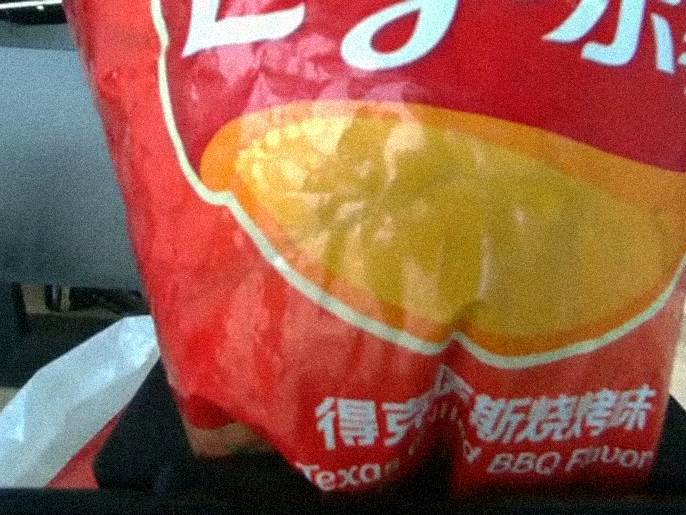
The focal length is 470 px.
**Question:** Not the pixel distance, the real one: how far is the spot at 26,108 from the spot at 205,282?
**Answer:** 61.8 cm.

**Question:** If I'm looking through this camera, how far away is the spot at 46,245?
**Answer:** 54.2 cm.

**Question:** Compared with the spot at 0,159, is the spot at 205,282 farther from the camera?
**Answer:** No.

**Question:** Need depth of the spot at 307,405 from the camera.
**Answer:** 5.7 cm.

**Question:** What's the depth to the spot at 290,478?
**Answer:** 6.1 cm.

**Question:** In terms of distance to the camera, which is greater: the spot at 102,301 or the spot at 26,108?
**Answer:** The spot at 102,301.

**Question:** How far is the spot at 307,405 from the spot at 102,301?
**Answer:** 73.0 cm.

